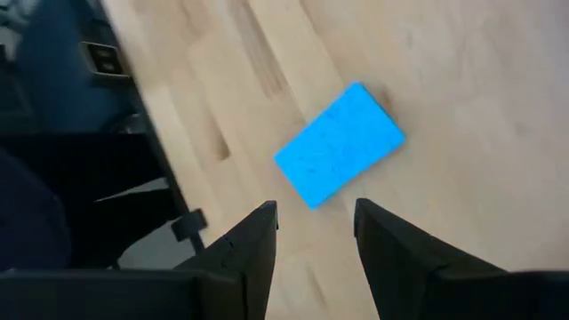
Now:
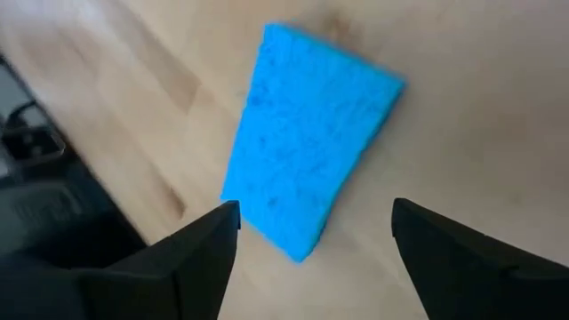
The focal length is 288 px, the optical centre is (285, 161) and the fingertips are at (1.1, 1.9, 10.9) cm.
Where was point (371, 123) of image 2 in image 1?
[383, 152]
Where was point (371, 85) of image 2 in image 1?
[389, 133]
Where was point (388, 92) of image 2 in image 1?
[397, 140]
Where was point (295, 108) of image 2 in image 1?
[348, 130]
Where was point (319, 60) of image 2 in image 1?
[371, 112]
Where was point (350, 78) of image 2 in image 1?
[381, 126]
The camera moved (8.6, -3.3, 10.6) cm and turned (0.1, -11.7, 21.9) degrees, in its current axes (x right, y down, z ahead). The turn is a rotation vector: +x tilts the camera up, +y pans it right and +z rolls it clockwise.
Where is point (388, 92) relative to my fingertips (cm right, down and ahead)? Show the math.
Same point in image 1: (397, 140)
Lens distortion: small
Corrected for the turn = (397, 140) rotated by (-0.1, 11.7, -21.9) degrees = (452, 82)
Disparity in x = 452 - 388 = 64 px
Pixels from centre = 452 - 285 = 167 px
Depth = (focal length · move right - pixels from centre · move ahead) / disparity = (288 · 8.6 - 167 · 10.6) / 64 = (2476.8 - 1770.2) / 64 = 706.6 / 64 = 11.0 cm
Right of the camera = (x - centre x) · depth / focal length = (388 - 285) · 11.0 / 288 = 3.9 cm
Down from the camera = (y - centre y) · depth / focal length = (92 - 161) · 11.0 / 288 = -2.6 cm
From the fingertips = (right, down, depth) - fingertips = (3.9, -2.6, 11.0) - (1.1, 1.9, 10.9) = (2.8, -4.5, 0.1) cm
If I closed now, would that point be between the fingertips? no
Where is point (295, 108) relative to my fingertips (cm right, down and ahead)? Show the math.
Same point in image 1: (348, 130)
Lens distortion: small
Corrected for the turn = (348, 130) rotated by (-0.1, 11.7, -21.9) degrees = (394, 94)
Disparity in x = 394 - 295 = 99 px
Pixels from centre = 394 - 285 = 109 px
Depth = (focal length · move right - pixels from centre · move ahead) / disparity = (288 · 8.6 - 109 · 10.6) / 99 = (2476.8 - 1155.4) / 99 = 1321.4 / 99 = 13.3 cm
Right of the camera = (x - centre x) · depth / focal length = (295 - 285) · 13.3 / 288 = 0.5 cm
Down from the camera = (y - centre y) · depth / focal length = (108 - 161) · 13.3 / 288 = -2.4 cm
From the fingertips = (right, down, depth) - fingertips = (0.5, -2.4, 13.3) - (1.1, 1.9, 10.9) = (-0.6, -4.3, 2.4) cm
If I closed now, would that point be between the fingertips? no
